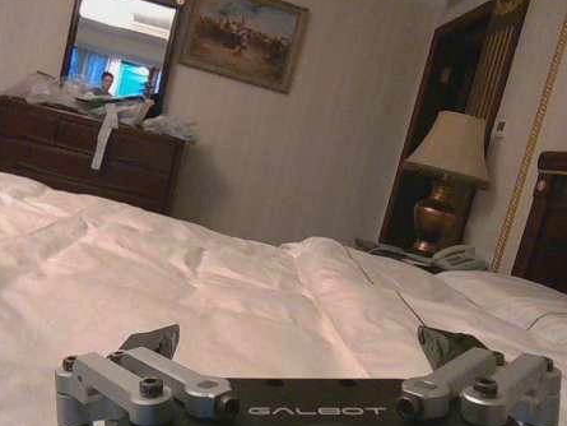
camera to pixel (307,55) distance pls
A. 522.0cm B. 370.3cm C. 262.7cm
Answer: B. 370.3cm
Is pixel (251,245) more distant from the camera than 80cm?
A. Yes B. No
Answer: A. Yes
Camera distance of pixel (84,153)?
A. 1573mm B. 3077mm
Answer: B. 3077mm
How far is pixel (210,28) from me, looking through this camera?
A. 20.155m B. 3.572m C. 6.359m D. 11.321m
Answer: B. 3.572m
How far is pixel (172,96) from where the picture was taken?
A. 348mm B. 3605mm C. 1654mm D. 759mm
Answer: B. 3605mm
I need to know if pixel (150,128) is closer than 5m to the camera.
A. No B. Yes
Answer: B. Yes
